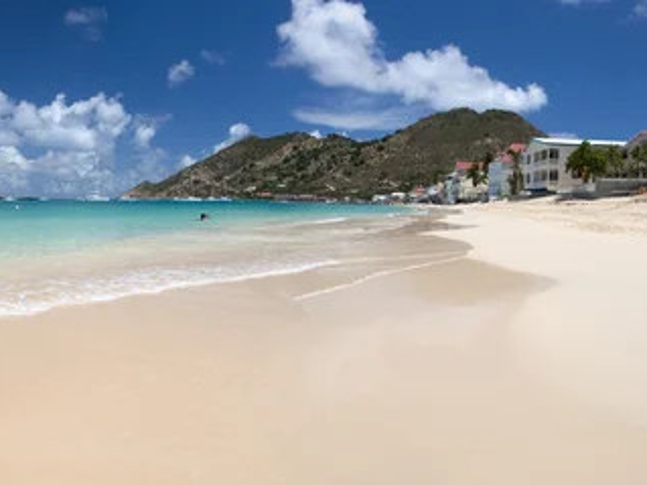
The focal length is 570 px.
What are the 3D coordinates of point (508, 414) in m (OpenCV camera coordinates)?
(1.19, 1.13, 3.90)

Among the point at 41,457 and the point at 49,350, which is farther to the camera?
the point at 49,350

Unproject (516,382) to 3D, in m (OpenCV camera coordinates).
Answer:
(1.45, 1.07, 4.57)

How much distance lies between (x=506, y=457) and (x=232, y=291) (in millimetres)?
6104

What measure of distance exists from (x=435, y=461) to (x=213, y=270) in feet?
28.6

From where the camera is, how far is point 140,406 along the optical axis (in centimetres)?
385

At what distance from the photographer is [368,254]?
15.1m

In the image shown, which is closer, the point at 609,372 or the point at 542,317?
the point at 609,372

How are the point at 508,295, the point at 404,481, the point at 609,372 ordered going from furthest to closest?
the point at 508,295 → the point at 609,372 → the point at 404,481

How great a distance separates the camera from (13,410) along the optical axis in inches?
145

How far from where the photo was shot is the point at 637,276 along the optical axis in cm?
981

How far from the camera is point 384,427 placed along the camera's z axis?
3657 mm

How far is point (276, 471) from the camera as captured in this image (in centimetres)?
306

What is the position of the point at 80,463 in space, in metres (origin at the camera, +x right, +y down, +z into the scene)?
(-1.33, 1.21, 3.01)

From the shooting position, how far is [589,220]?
91.4 ft

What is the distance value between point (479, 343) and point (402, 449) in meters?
2.62

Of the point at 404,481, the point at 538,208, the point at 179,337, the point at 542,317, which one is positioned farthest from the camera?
the point at 538,208

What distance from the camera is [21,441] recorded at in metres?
3.23

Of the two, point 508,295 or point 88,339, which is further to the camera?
point 508,295

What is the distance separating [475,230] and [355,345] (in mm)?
20323

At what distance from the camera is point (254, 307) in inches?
297

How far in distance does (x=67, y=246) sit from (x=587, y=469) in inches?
665

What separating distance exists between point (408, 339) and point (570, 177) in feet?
205
